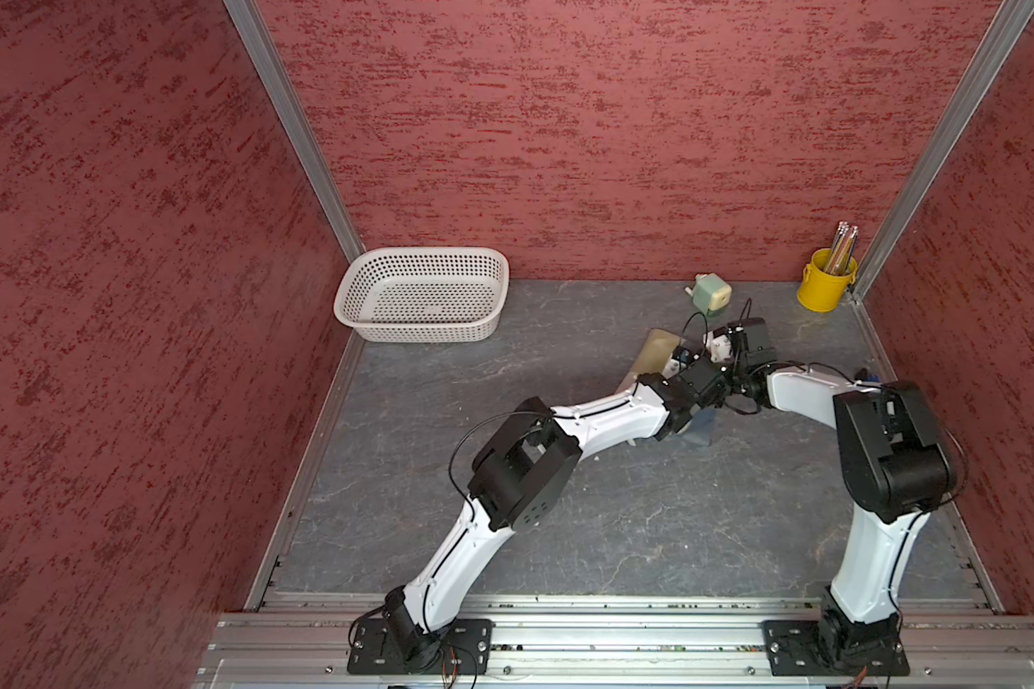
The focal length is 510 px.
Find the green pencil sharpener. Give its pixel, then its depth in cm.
(709, 294), 112.6 cm
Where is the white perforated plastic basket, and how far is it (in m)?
(449, 292), 1.211 m
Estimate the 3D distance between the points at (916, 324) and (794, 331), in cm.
23.7
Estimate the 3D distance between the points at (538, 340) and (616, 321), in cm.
18.3
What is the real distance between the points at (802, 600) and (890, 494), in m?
0.390
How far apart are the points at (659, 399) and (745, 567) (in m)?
0.359
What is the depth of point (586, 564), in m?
0.834
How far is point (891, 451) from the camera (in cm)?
53.6
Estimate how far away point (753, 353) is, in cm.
81.5
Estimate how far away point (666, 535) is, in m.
0.866
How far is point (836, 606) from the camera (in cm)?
66.7
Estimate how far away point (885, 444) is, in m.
0.538
